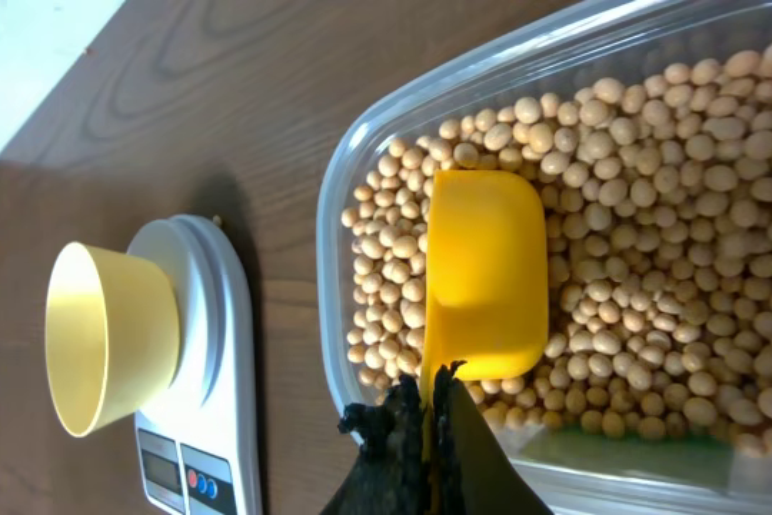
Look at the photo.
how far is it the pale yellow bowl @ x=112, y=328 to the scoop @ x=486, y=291 22.8 centimeters.
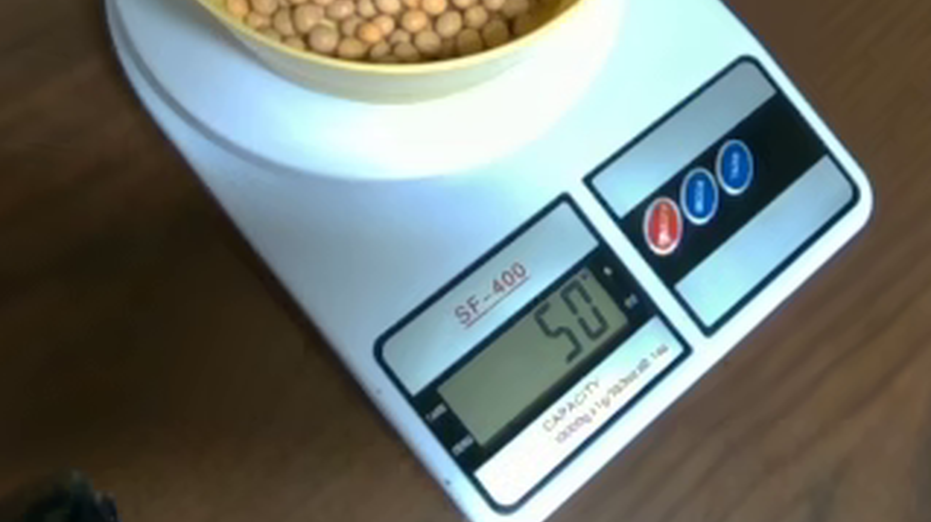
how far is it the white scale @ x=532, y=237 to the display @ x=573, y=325 2.6 centimeters.
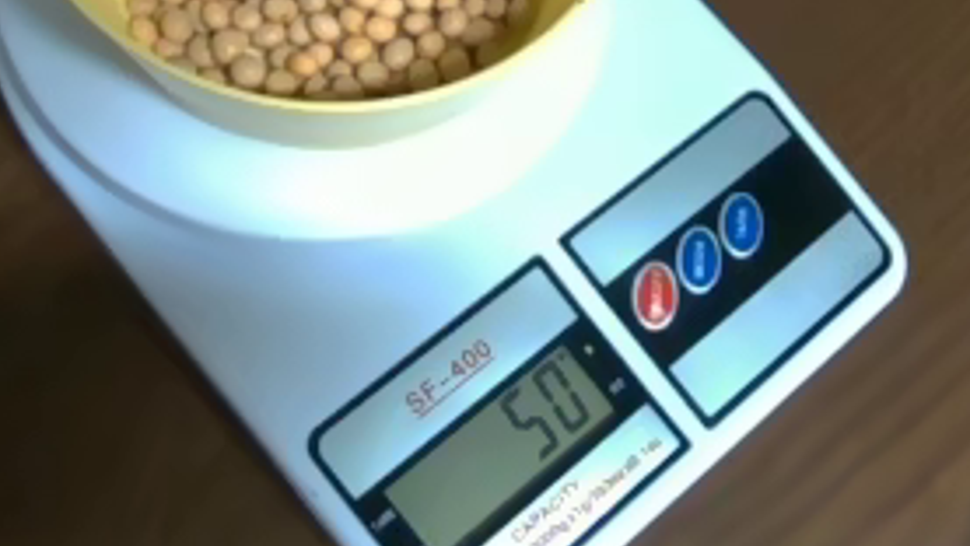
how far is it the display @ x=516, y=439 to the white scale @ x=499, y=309 2.9 centimeters.
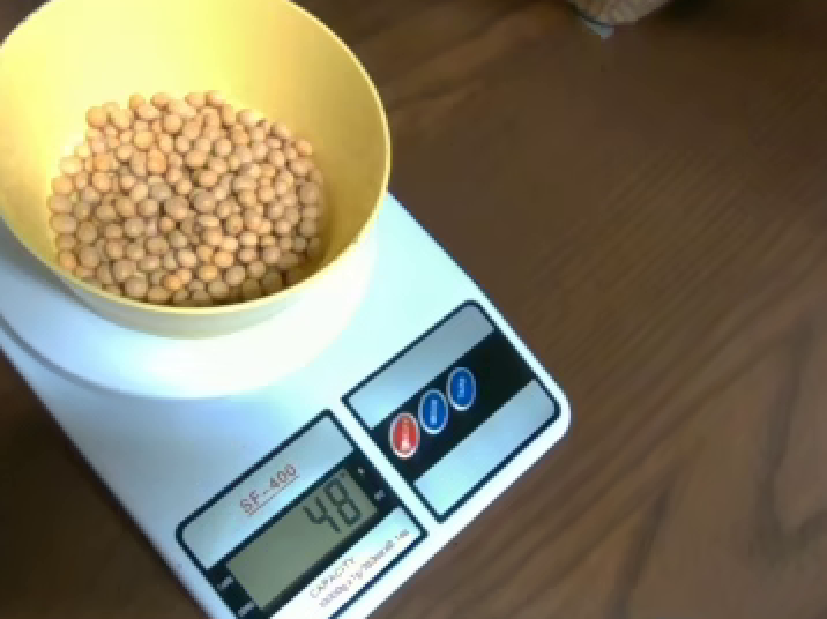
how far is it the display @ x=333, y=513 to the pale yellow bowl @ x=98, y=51 17.0 centimeters.
